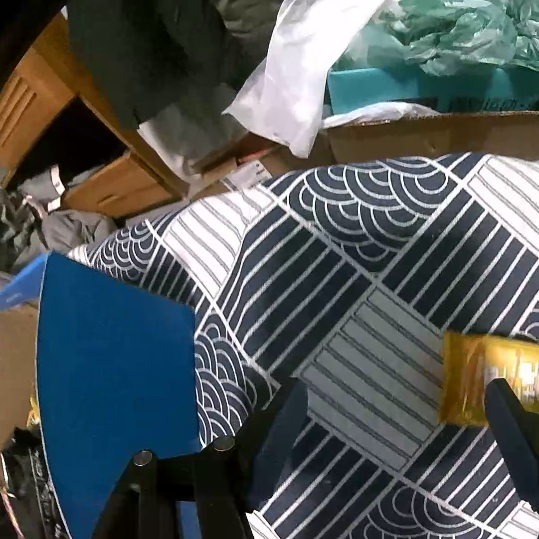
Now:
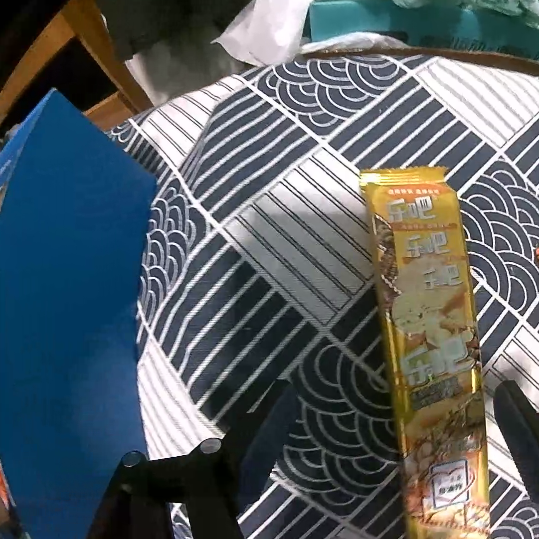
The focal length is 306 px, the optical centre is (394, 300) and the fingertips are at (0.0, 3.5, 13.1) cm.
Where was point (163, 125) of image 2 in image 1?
[187, 240]
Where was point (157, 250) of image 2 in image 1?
[213, 394]
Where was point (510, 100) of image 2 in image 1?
out of view
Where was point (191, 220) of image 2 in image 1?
[249, 380]
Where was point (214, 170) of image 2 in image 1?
[262, 321]
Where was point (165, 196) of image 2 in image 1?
[207, 332]
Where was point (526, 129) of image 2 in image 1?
out of view
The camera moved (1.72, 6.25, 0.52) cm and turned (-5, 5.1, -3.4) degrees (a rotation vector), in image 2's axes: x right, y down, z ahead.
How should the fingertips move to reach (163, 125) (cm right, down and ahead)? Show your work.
Match in image 1: (187, 240)
Lens distortion: too large to triangulate
Depth by eye ≈ 14.3 cm
Right of the camera ≈ -16.4 cm
Down from the camera ≈ -12.5 cm
Offset = (right, down, depth) - fingertips = (-16.4, -12.5, 14.3) - (0.0, 3.5, 13.1) = (-16.4, -16.0, 1.2) cm
Would closing now pinch that exact spot? no
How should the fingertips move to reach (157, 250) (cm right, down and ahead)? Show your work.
Match in image 1: (213, 394)
Lens distortion: too large to triangulate
Depth by eye ≈ 13.4 cm
Right of the camera ≈ -13.4 cm
Down from the camera ≈ -2.9 cm
Offset = (right, down, depth) - fingertips = (-13.4, -2.9, 13.4) - (0.0, 3.5, 13.1) = (-13.4, -6.4, 0.3) cm
Would closing now pinch that exact spot? no
